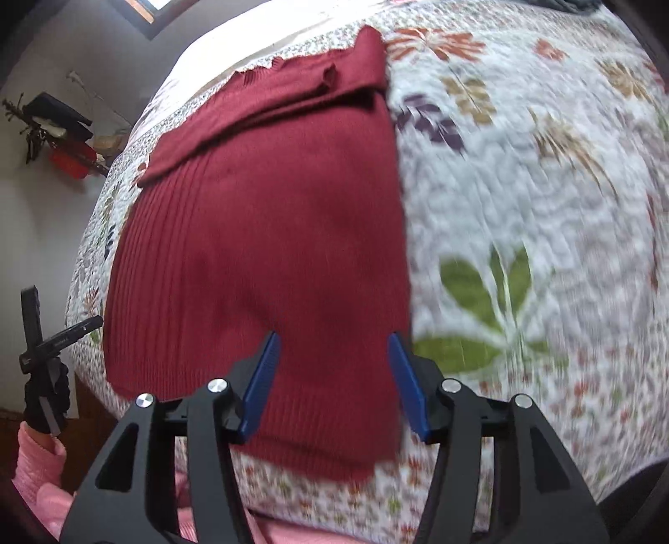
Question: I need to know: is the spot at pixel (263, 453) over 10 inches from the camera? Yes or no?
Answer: no

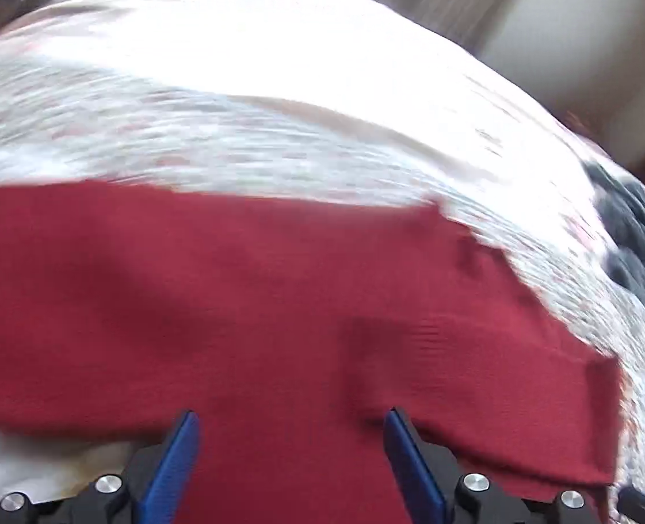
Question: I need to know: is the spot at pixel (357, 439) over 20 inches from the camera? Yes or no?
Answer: no

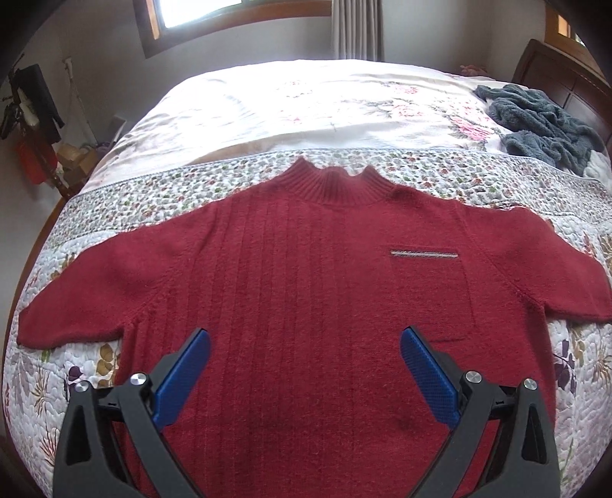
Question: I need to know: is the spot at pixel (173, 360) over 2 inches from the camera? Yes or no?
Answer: yes

